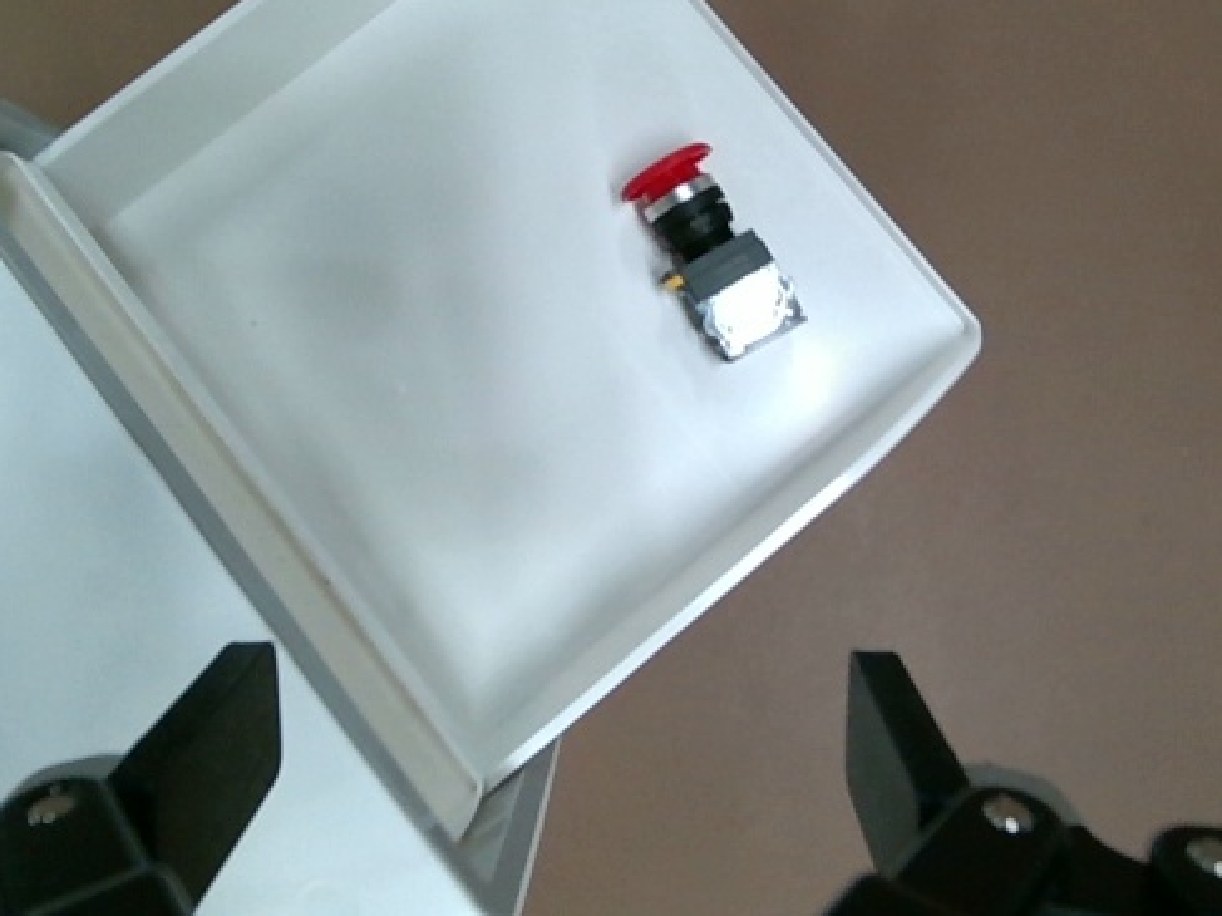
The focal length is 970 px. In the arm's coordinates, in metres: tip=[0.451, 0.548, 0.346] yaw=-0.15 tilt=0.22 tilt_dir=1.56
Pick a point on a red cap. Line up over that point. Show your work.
Red cap: at (676, 166)
Spot straight below the gripper: (621, 530)
Error right in the picture ≈ 0.024 m
Error up in the picture ≈ 0.136 m
Picture right, in the arm's axes = (cos(yaw), sin(yaw)) = (cos(-0.15), sin(-0.15)) = (0.989, -0.149)
Picture up, in the arm's axes = (-sin(yaw), cos(yaw)) = (0.149, 0.989)
Move = error right * picture right + error up * picture up = 0.024 * (0.989, -0.149) + 0.136 * (0.149, 0.989) = (0.044, 0.131) m
Goal = tip + move = (0.451, 0.548) + (0.044, 0.131) = (0.495, 0.679) m
Length of the move = sqrt(0.044^2 + 0.131^2) = 0.138 m
Lined up before the move (within 0.02 m)? 0.138 >= 0.02, so no
